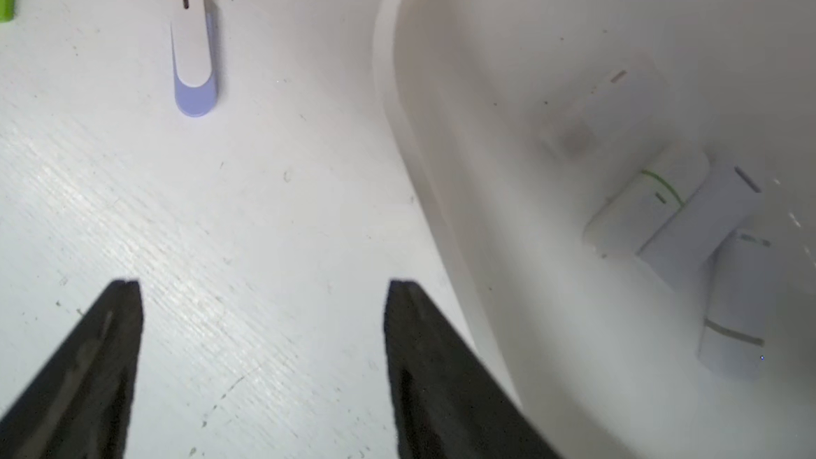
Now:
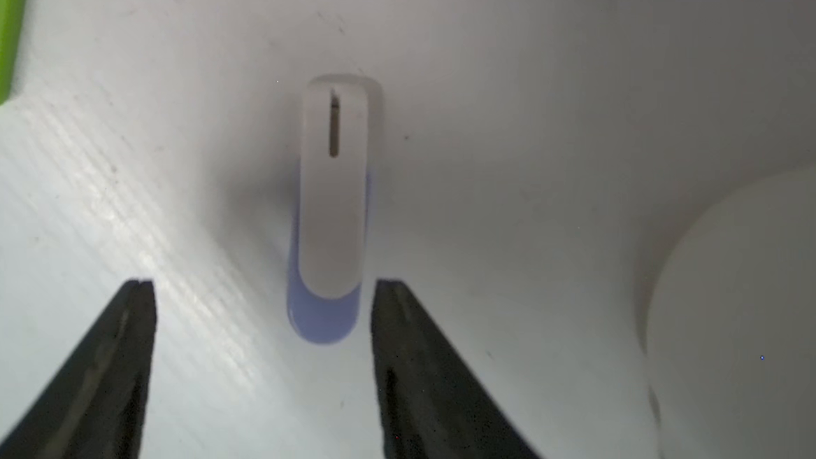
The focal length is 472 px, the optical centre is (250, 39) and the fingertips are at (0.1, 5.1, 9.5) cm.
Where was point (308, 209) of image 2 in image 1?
[177, 39]
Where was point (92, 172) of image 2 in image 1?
[63, 51]
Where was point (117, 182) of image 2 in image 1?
[77, 55]
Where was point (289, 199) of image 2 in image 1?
[168, 39]
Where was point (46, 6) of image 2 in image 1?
out of view
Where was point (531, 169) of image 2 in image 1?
[300, 1]
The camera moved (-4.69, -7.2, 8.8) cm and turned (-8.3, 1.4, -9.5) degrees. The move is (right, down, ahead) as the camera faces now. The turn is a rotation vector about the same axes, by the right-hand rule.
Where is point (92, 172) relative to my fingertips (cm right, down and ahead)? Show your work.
Same point in image 1: (63, 51)
Lens distortion: small
With the camera's turn undone = (63, 51) rotated by (8.3, -1.4, 9.5) degrees = (54, -50)
Shift in y = -50 - 172 = -222 px
Pixels from centre = -50 - 39 = -89 px
Depth = (focal length · move down - pixels from centre · move ahead) / shift = (472 · (-7.2) - (-89) · 8.8) / (-222) = (-3398.4 - (-783.2)) / (-222) = -2615.2 / (-222) = 11.8 cm
Right of the camera ≈ -4.0 cm
Down from the camera ≈ 3.1 cm
From the fingertips = (right, down, depth) - fingertips = (-4.0, 3.1, 11.8) - (0.1, 5.1, 9.5) = (-4.1, -2.0, 2.3) cm
Between the fingers? no
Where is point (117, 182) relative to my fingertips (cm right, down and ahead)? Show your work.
Same point in image 1: (77, 55)
Lens distortion: small
With the camera's turn undone = (77, 55) rotated by (8.3, -1.4, 9.5) degrees = (67, -44)
Shift in y = -44 - 182 = -226 px
Pixels from centre = -44 - 39 = -83 px
Depth = (focal length · move down - pixels from centre · move ahead) / shift = (472 · (-7.2) - (-83) · 8.8) / (-226) = (-3398.4 - (-730.4)) / (-226) = -2668 / (-226) = 11.8 cm
Right of the camera ≈ -3.4 cm
Down from the camera ≈ 3.4 cm
From the fingertips = (right, down, depth) - fingertips = (-3.4, 3.4, 11.8) - (0.1, 5.1, 9.5) = (-3.5, -1.7, 2.3) cm
Between the fingers? no
